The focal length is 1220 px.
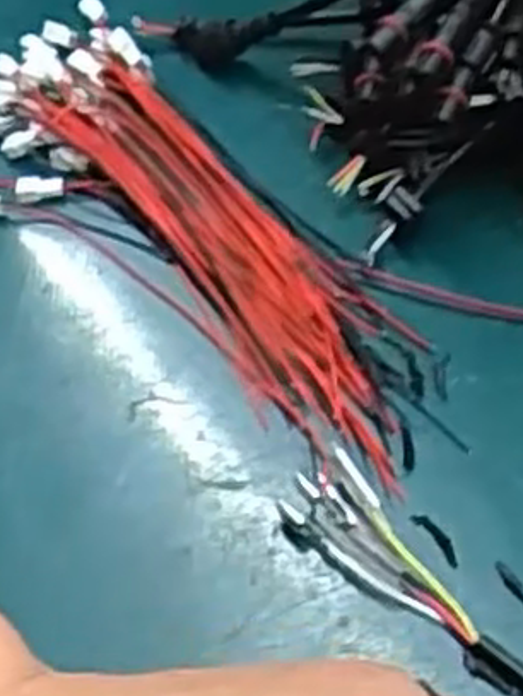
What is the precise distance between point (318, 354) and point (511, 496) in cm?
6.3

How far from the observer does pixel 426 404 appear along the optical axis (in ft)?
0.986

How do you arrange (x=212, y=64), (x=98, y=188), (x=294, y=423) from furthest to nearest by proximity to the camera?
(x=212, y=64), (x=98, y=188), (x=294, y=423)

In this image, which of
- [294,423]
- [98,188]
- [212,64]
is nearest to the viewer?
[294,423]

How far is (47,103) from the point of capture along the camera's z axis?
38.2cm

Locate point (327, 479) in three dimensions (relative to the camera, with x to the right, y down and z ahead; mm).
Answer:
(15, 31, 285)

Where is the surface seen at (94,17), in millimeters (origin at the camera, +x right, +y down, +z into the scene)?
(-56, -111, 417)

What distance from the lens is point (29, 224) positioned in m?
0.360

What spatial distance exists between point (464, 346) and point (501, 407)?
0.84 inches

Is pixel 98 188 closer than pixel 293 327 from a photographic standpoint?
No

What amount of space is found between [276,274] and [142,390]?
0.160 feet

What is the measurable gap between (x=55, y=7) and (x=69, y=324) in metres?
0.143

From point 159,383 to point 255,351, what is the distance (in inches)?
1.02

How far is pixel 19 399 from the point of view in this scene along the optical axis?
12.75 inches

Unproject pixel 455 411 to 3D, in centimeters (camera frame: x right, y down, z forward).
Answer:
(4.8, 1.6, 29.9)

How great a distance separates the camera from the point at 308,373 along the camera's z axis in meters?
0.309

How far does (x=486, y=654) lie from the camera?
25.3cm

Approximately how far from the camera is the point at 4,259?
354 millimetres

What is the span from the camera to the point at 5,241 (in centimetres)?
35.7

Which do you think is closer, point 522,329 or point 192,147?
point 522,329

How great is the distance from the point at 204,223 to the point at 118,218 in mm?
27

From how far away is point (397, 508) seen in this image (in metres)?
0.281

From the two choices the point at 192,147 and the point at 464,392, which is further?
the point at 192,147
